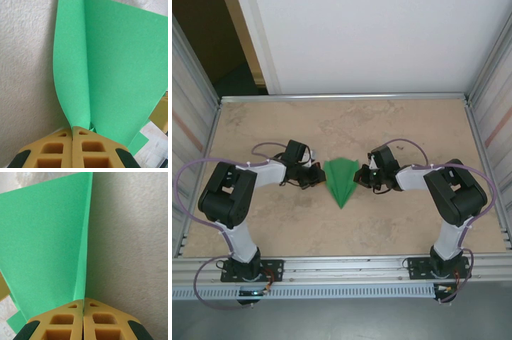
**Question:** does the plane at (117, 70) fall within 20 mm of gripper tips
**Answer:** No

